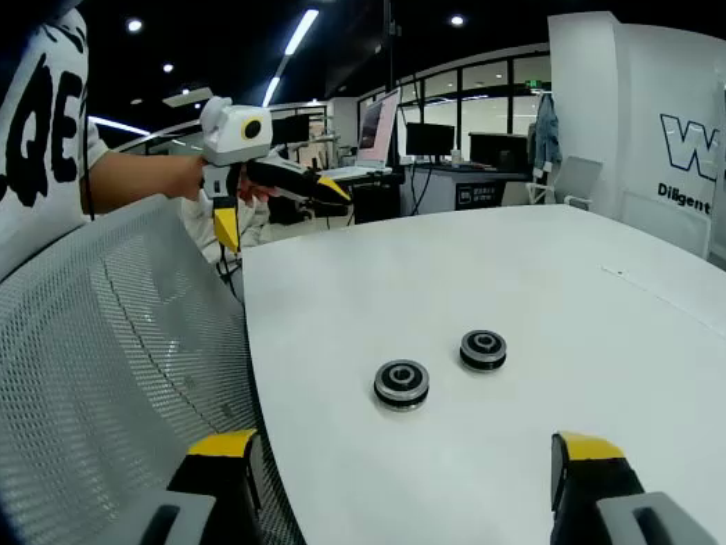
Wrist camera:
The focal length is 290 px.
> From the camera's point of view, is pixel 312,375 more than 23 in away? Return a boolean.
false
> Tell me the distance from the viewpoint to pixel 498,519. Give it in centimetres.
11 cm
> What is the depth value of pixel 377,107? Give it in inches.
34 in
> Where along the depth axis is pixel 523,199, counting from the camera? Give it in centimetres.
219 cm
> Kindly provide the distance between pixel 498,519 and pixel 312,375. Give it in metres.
0.19 m
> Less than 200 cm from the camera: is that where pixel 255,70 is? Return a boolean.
false
